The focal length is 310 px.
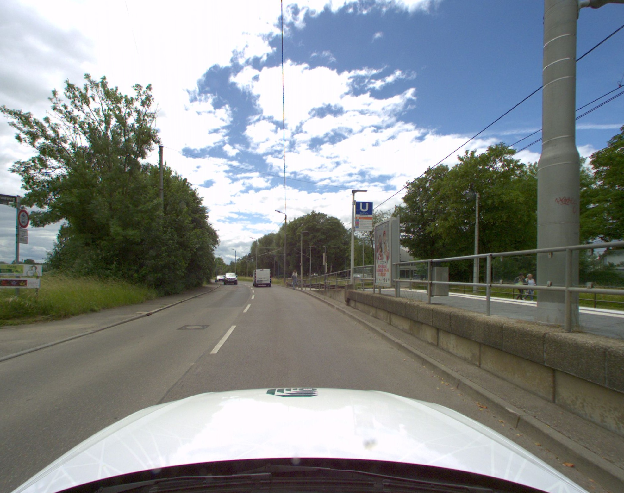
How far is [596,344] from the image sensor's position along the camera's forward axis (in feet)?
9.25

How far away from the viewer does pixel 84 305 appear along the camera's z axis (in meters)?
10.1

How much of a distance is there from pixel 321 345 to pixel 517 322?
3564 millimetres

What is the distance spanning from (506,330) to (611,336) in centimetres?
92

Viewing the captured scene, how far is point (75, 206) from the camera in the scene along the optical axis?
15.1m

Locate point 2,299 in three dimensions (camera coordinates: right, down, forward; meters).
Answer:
(-9.03, 1.51, 8.11)

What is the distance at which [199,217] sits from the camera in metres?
25.1

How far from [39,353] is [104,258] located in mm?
12417

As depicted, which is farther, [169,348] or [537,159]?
[169,348]

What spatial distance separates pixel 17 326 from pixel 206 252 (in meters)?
20.7

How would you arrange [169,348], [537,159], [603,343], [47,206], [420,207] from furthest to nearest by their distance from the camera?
[420,207], [47,206], [169,348], [537,159], [603,343]

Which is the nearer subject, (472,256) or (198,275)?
(472,256)

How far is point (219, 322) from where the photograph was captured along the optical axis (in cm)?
915

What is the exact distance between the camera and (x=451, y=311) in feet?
16.9

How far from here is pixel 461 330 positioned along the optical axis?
478 cm

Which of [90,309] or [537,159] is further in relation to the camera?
[90,309]

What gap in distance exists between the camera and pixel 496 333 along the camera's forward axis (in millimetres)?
4019

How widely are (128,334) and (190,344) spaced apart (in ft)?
7.75

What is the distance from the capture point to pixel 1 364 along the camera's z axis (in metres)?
4.73

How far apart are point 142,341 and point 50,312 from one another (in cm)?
499

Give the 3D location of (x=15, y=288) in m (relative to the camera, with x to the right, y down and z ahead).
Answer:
(-9.20, 1.27, 8.70)

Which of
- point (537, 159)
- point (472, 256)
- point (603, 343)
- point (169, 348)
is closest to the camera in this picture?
point (603, 343)

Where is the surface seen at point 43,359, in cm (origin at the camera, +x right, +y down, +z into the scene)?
(-493, 204, 509)
